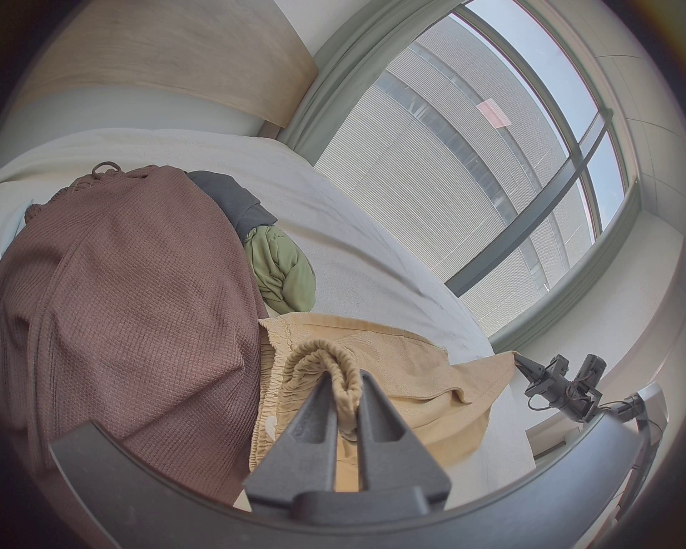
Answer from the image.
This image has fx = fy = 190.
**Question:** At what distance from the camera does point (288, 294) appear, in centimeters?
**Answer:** 21.0 centimeters.

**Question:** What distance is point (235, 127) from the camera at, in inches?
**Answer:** 23.7 inches.

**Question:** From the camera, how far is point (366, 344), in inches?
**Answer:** 9.6 inches.

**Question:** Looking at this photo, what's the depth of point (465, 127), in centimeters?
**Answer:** 81.6 centimeters.

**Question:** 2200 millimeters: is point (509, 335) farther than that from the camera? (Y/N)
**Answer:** N.

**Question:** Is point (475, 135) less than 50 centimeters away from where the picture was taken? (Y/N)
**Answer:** N.

